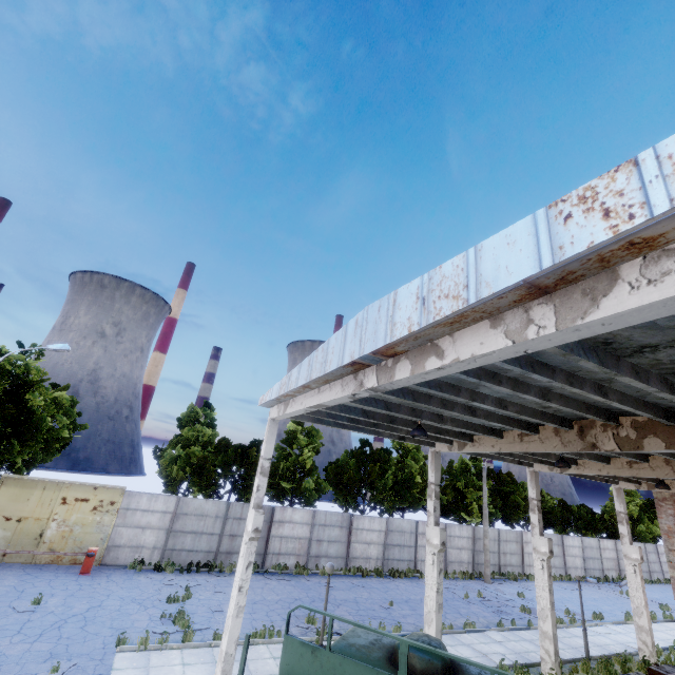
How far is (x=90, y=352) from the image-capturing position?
76.6 m

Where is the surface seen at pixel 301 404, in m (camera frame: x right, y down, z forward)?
(-0.96, 1.77, 8.91)

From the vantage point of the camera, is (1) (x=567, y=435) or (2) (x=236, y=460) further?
(2) (x=236, y=460)

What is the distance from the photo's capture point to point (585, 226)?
2701 mm

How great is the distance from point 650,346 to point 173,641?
53.7 feet

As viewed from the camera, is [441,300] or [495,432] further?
[495,432]

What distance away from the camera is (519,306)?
355 centimetres

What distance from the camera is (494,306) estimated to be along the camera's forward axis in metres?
3.62

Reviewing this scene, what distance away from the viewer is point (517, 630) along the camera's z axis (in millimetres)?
17609

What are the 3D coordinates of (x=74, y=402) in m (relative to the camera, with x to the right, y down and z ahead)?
(-25.12, 6.19, 32.22)

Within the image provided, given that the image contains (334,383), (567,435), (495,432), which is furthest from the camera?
(495,432)

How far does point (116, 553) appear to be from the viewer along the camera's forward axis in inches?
734

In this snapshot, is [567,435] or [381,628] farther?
[381,628]

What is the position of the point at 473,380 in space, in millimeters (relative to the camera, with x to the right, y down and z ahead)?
(2692, 848, 6703)

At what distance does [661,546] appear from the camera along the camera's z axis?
134 feet

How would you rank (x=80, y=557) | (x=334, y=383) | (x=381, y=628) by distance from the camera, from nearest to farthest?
(x=334, y=383), (x=381, y=628), (x=80, y=557)

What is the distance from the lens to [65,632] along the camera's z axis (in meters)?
11.6

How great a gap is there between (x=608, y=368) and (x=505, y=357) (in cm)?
230

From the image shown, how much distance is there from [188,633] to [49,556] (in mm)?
11077

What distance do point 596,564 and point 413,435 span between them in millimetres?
40884

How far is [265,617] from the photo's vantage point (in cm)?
1489

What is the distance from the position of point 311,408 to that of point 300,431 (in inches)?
858

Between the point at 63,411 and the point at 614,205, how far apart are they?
40.5 metres
